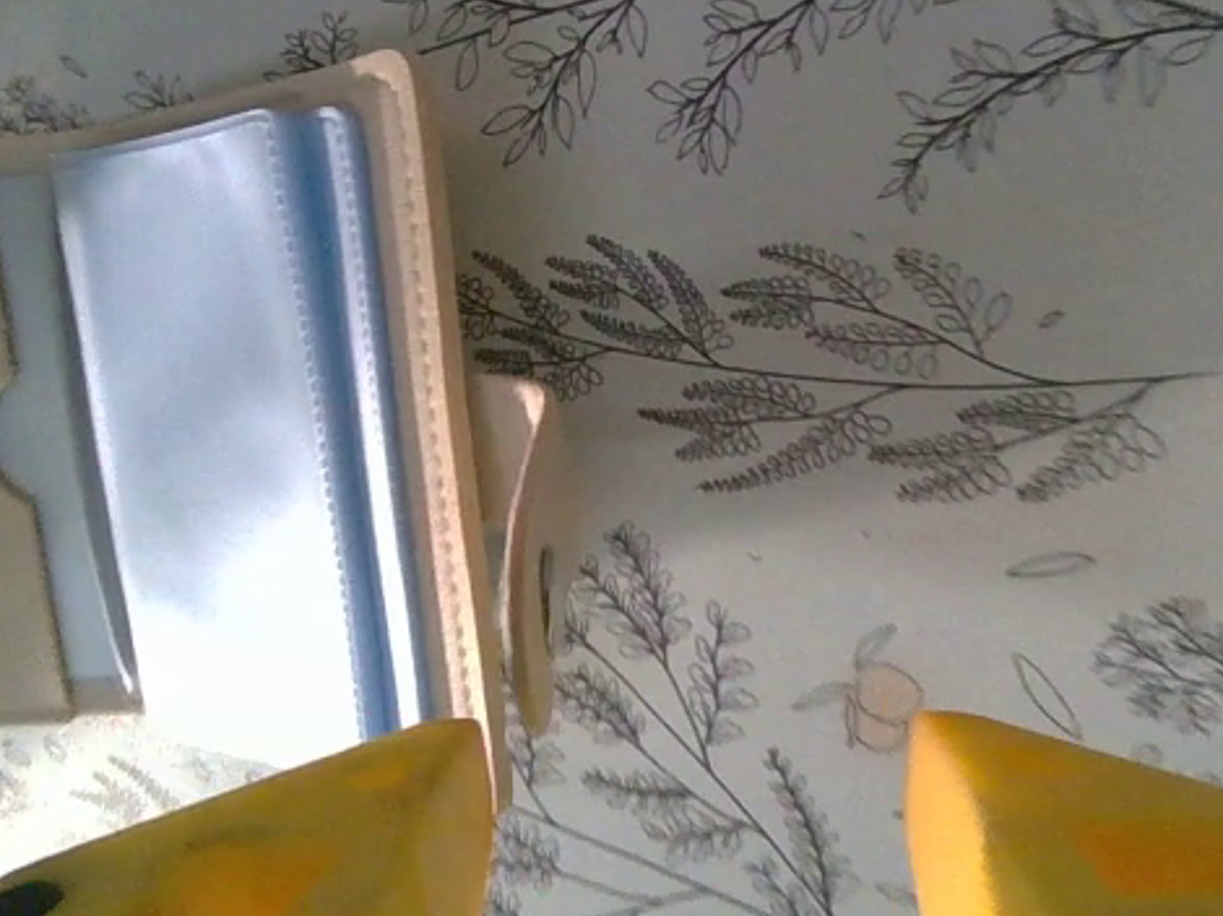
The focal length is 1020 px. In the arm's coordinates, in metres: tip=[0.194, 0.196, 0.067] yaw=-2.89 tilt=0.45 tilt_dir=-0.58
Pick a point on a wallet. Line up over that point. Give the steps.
Wallet: at (186, 467)
Where the gripper would land: (812, 586)
Offset right in the image ≈ -0.096 m
Offset up in the image ≈ 0.016 m
Image right, in the arm's axes = (cos(yaw), sin(yaw)) = (cos(-2.89), sin(-2.89)) = (-0.969, -0.249)
Image up, in the arm's axes = (-sin(yaw), cos(yaw)) = (0.249, -0.969)
Move = offset right * image right + offset up * image up = -0.096 * (-0.969, -0.249) + 0.016 * (0.249, -0.969) = (0.097, 0.008) m
Target = tip + move = (0.194, 0.196) + (0.097, 0.008) = (0.291, 0.204) m
Distance to move = sqrt(0.097^2 + 0.008^2) = 0.097 m
Lined up before moving (within 0.02 m)? 0.097 >= 0.02, so no
